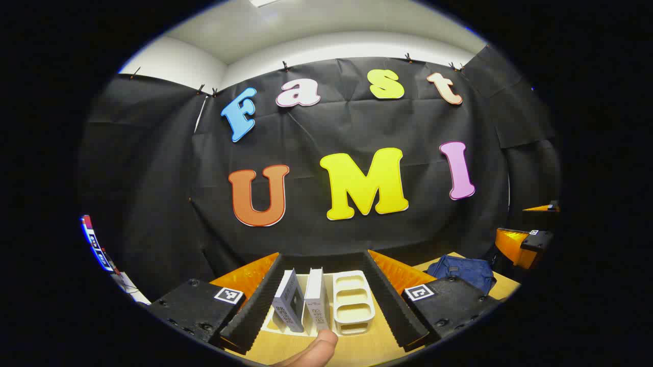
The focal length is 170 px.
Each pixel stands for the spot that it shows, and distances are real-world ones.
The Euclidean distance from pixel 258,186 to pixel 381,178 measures 62 centimeters.
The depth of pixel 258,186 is 81 centimeters.
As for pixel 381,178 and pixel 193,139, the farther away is pixel 193,139.
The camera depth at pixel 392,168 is 69 centimeters.
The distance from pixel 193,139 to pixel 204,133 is 15 centimeters.
